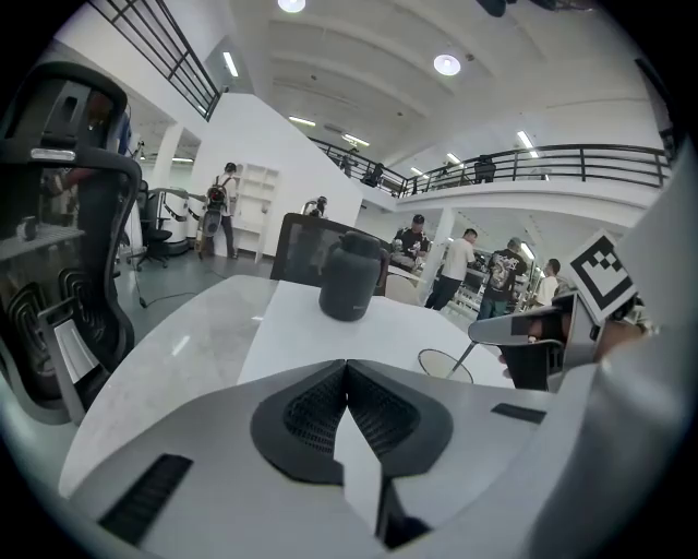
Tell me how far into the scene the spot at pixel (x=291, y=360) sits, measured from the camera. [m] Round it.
0.23 m
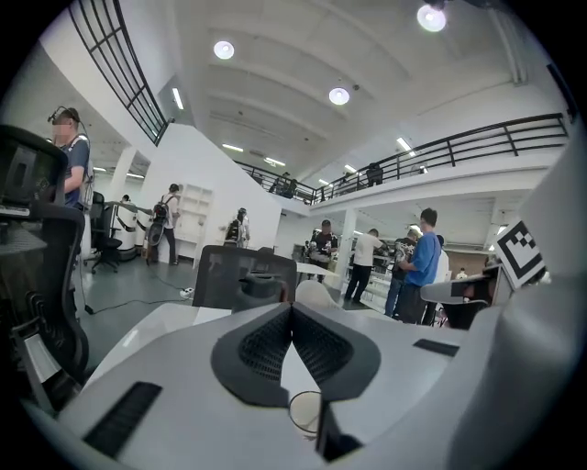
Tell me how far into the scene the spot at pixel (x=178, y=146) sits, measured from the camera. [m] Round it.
2.49 m
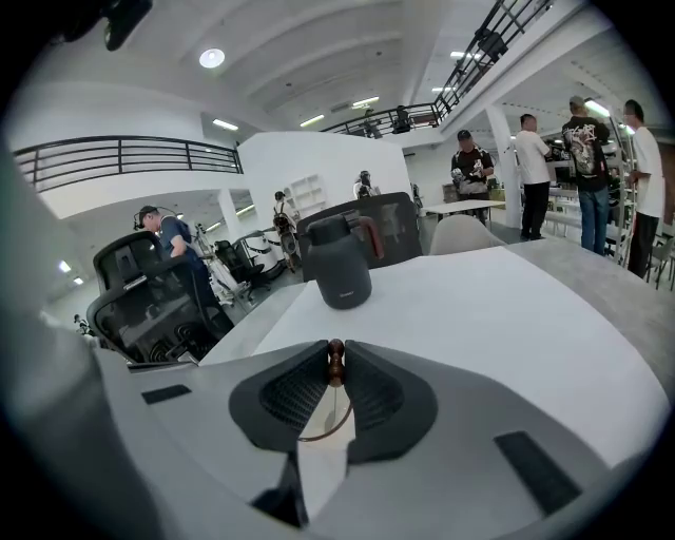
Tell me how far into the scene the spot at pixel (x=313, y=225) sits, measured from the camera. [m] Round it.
0.33 m
